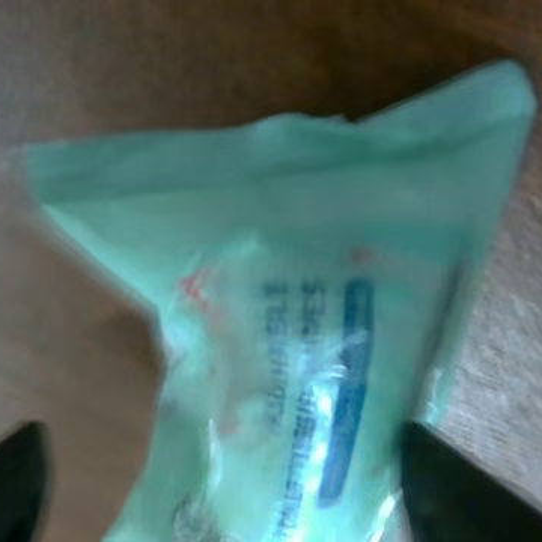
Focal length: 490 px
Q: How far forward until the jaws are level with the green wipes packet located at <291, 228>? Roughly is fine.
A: Roughly 2 cm.
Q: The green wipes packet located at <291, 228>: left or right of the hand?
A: Right.
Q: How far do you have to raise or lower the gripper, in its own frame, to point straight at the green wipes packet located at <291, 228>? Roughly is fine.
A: Up: 4 cm.
